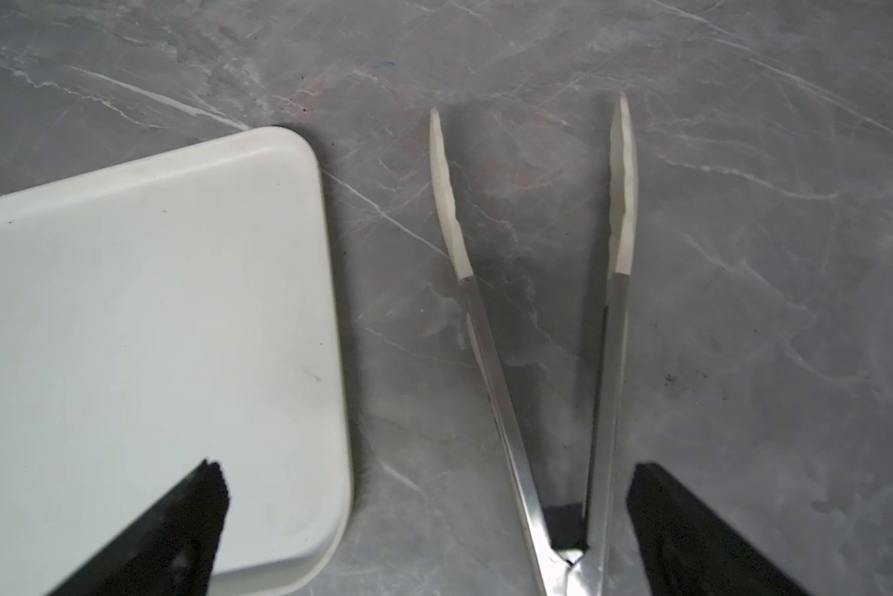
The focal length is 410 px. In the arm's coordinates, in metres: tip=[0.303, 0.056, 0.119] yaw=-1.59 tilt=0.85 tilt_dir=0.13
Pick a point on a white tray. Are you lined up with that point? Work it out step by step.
White tray: pixel (63, 340)
Where the gripper would land if lowered straight down: (459, 452)
Gap right in the image ≈ -0.222 m
Gap up in the image ≈ 0.054 m
Image right, in the arm's axes = (cos(yaw), sin(yaw)) = (cos(-1.59), sin(-1.59)) = (-0.019, -1.000)
Image up, in the arm's axes = (-sin(yaw), cos(yaw)) = (1.000, -0.019)
Move = gap right * image right + gap up * image up = -0.222 * (-0.019, -1.000) + 0.054 * (1.000, -0.019) = (0.058, 0.221) m
Target = tip + move = (0.303, 0.056) + (0.058, 0.221) = (0.361, 0.277) m
Length of the move = sqrt(0.058^2 + 0.221^2) = 0.228 m
Lined up (within 0.02 m)? 0.228 >= 0.02, so no
